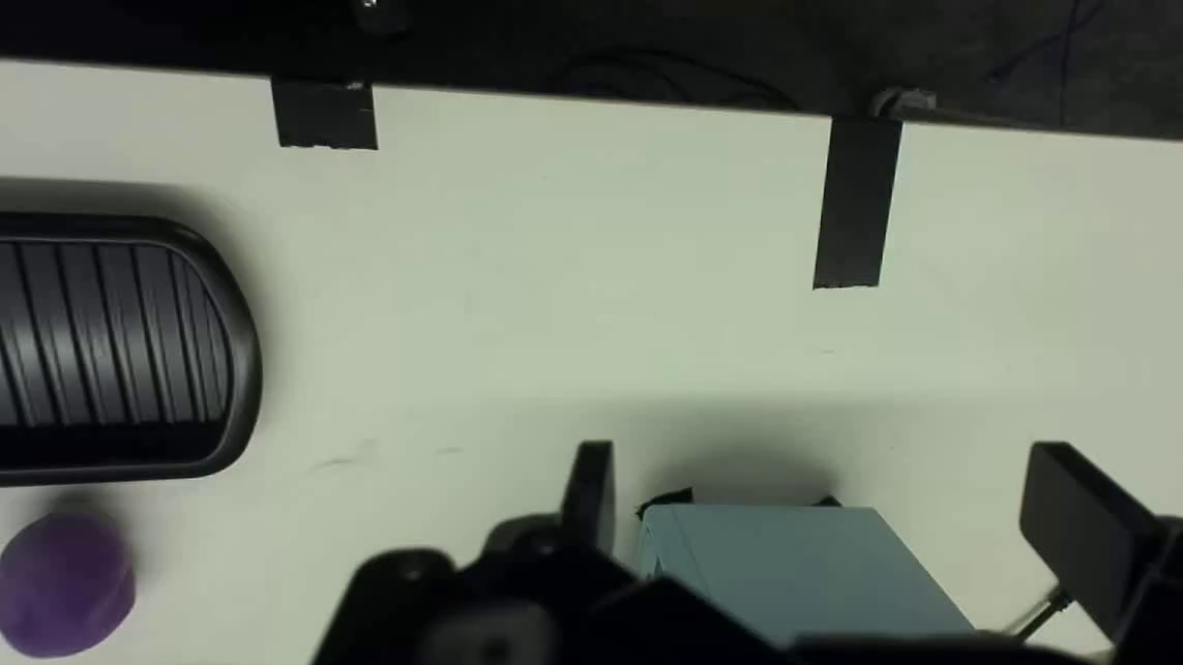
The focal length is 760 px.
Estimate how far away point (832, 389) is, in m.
0.555
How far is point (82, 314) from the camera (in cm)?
40.7
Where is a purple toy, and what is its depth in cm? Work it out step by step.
Location: (66, 570)
Edge pixels: (67, 512), (67, 655)
Size in the image = 655 - 512 = 143 px
Real size ≈ 8.0 cm
Depth = focal length * real size / size in the image = 760 * 8.0 / 143 = 42.5 cm
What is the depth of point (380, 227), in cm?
43.1
